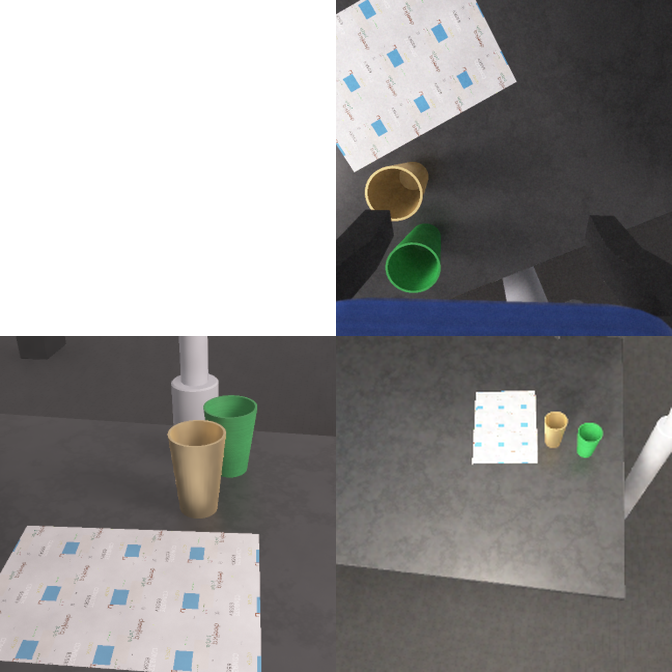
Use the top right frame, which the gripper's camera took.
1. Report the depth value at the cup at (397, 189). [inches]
~16.3 inches
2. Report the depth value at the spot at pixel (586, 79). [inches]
~17.5 inches
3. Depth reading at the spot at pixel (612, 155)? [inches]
~18.5 inches
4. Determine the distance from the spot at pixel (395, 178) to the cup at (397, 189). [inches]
~0.7 inches
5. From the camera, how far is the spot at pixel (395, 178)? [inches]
~16.5 inches
